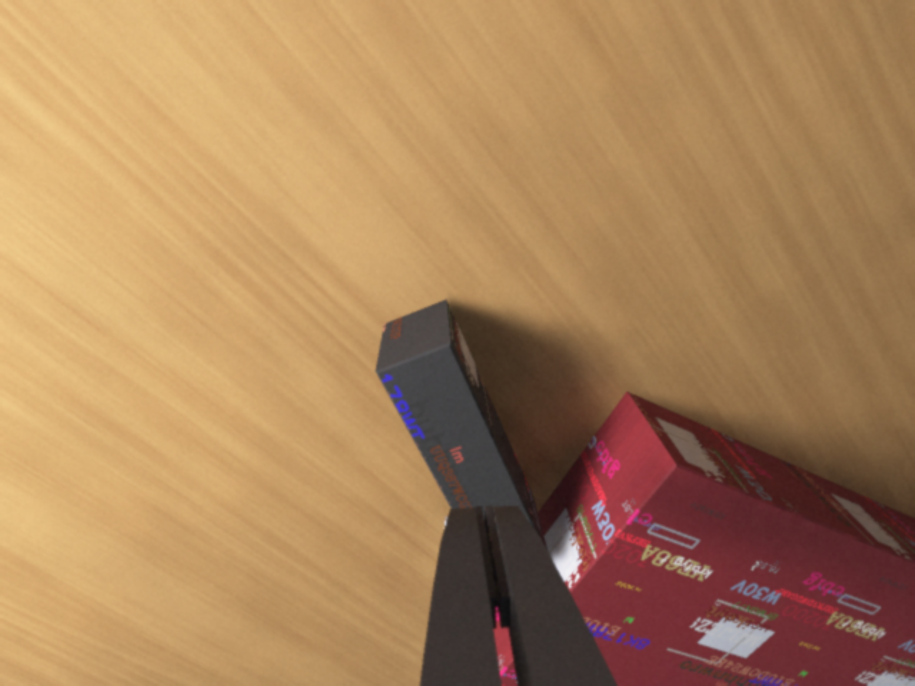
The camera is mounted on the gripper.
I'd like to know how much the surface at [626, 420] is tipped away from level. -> 90°
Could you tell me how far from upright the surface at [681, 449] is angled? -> 0°
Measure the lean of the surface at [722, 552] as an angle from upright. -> 90°
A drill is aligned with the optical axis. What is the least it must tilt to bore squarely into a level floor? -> 26°
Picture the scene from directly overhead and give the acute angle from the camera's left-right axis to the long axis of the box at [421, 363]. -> 68°
